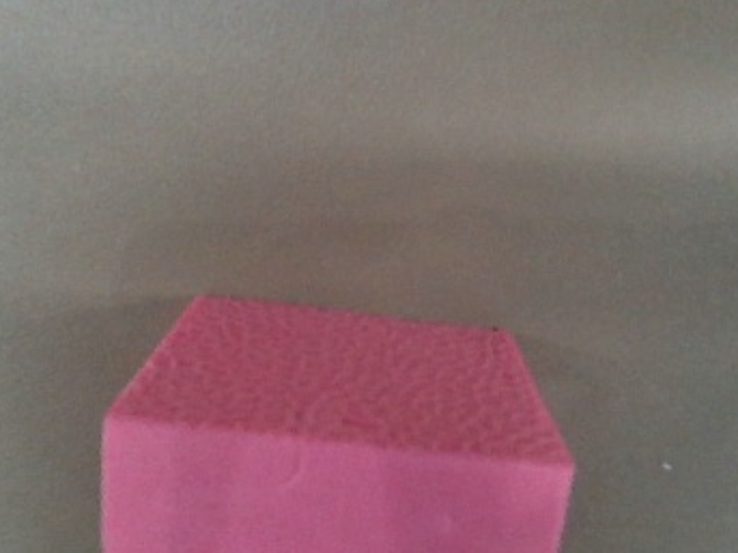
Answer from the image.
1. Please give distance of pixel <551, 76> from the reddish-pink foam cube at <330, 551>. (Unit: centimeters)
8.6
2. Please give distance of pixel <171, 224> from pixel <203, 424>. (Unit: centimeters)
5.9
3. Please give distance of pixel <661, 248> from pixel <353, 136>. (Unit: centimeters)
6.0
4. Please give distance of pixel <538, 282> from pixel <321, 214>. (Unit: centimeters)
4.2
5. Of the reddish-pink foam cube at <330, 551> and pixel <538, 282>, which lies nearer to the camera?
reddish-pink foam cube at <330, 551>
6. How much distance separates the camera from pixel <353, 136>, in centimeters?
14.6
